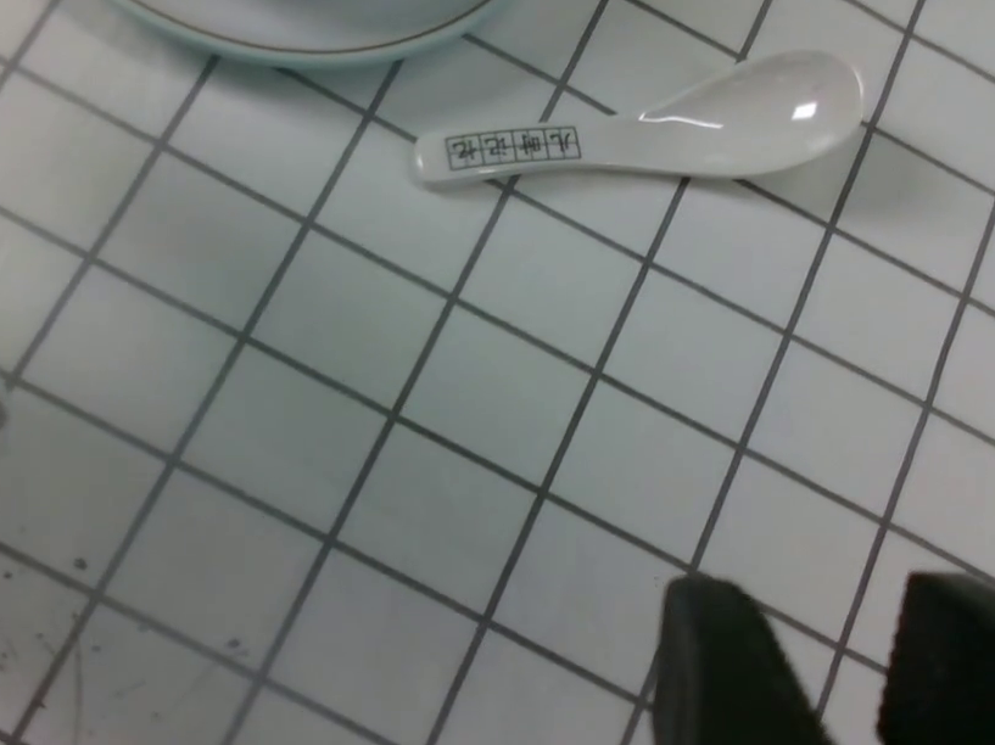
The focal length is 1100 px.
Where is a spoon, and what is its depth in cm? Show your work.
Location: (771, 115)
Endpoints: (477, 181), (861, 93)
Size in pixels = √((861 - 477)² + (181 - 93)²) = 394 px
Real size ≈ 11.7 cm
Depth = focal length × real size / size in pixels = 1100 × 11.7 / 394 = 32.7 cm
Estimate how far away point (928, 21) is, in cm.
37.8
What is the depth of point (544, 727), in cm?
30.0
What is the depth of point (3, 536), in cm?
28.9
